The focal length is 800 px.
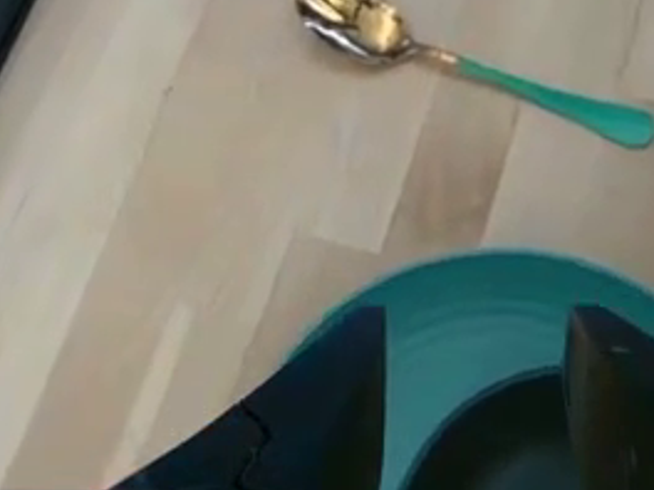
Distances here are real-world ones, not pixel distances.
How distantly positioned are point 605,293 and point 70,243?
0.280 m

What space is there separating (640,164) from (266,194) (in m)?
0.198

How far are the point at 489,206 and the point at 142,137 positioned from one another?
194mm

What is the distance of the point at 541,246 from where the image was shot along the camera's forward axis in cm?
40.2

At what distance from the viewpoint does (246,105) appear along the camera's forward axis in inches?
17.67

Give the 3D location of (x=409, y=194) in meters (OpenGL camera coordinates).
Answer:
(0.045, 0.027, -0.421)

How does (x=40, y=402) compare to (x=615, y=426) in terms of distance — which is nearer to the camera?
(x=615, y=426)

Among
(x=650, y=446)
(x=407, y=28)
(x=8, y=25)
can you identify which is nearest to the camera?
(x=650, y=446)

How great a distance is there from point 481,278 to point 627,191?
9.3 cm

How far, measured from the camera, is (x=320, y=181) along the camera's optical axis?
1.413ft

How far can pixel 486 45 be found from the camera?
436 mm

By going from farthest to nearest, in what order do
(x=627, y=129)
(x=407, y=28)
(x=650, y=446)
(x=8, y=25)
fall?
(x=8, y=25), (x=407, y=28), (x=627, y=129), (x=650, y=446)

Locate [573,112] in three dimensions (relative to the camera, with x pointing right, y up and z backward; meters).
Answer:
(0.132, 0.071, -0.416)

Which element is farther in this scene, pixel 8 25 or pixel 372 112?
pixel 8 25

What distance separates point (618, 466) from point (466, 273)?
11.99 inches

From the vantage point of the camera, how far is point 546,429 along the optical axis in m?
0.329

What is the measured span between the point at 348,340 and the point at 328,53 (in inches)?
14.83

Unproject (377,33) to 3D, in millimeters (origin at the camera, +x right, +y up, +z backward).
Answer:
(28, 116, -434)

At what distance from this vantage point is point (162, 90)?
0.460 metres

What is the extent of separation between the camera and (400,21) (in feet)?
1.433

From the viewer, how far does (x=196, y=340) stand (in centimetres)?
41.9

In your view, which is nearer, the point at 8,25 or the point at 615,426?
the point at 615,426

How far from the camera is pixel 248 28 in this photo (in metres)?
0.462
